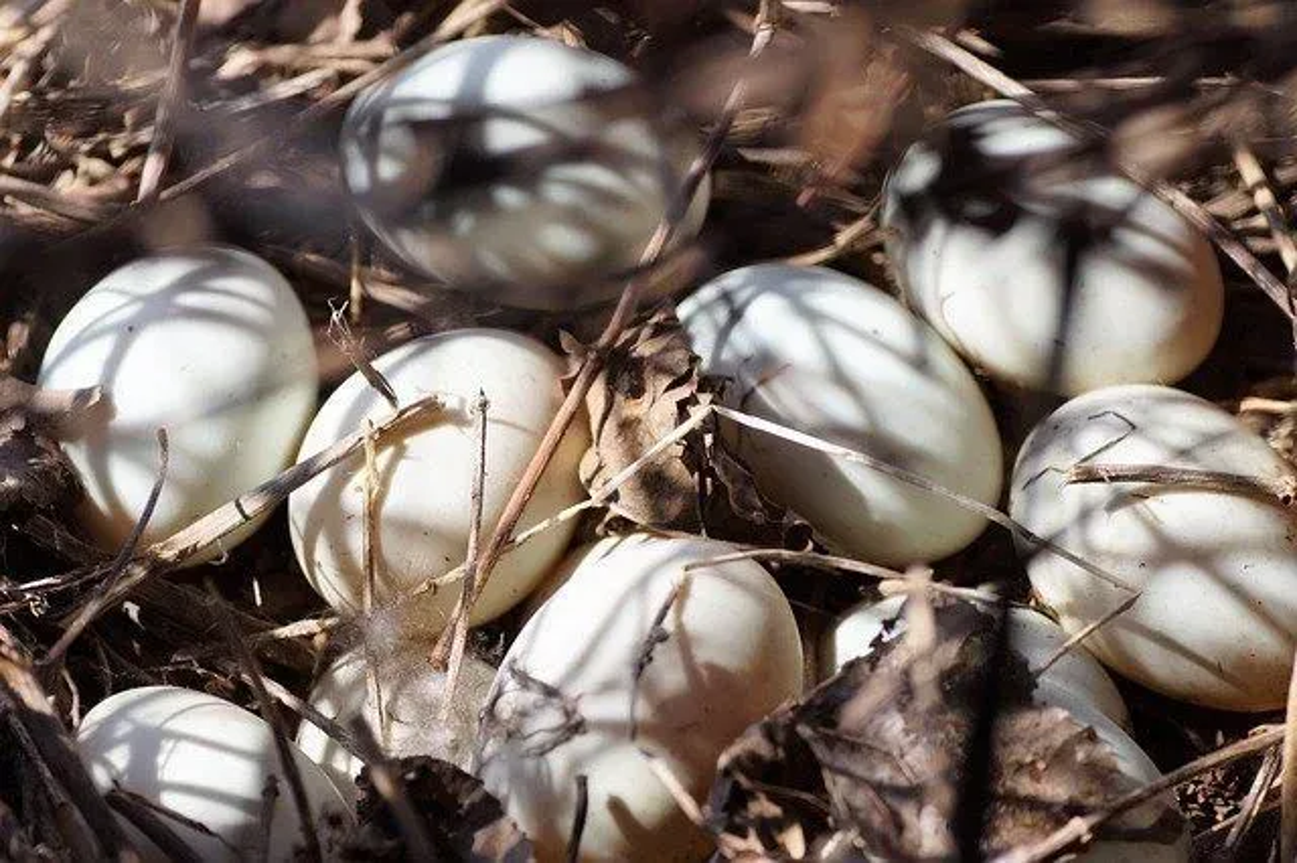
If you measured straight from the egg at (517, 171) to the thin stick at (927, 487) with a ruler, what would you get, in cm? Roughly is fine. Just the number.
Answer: 9
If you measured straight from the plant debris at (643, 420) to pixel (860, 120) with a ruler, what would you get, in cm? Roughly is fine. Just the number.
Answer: 8
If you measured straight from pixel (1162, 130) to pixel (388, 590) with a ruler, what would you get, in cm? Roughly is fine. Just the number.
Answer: 16
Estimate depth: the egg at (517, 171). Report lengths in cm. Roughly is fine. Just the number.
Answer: 40
